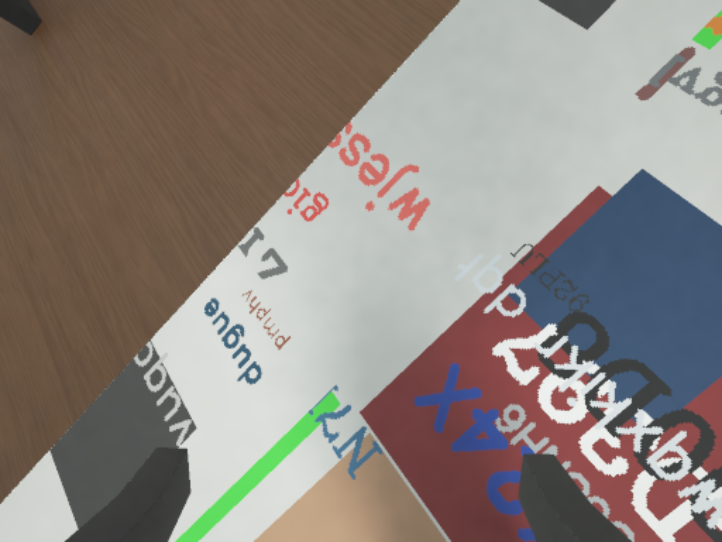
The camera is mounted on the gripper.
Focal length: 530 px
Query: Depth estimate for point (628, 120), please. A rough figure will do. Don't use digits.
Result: Twenty centimetres.
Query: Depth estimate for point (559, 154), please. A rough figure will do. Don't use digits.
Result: Twenty-one centimetres.
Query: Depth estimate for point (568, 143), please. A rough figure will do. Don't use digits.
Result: Twenty-one centimetres.
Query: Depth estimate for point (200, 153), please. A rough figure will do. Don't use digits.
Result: One hundred forty-five centimetres.
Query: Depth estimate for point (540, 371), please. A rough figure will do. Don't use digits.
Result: Nineteen centimetres.
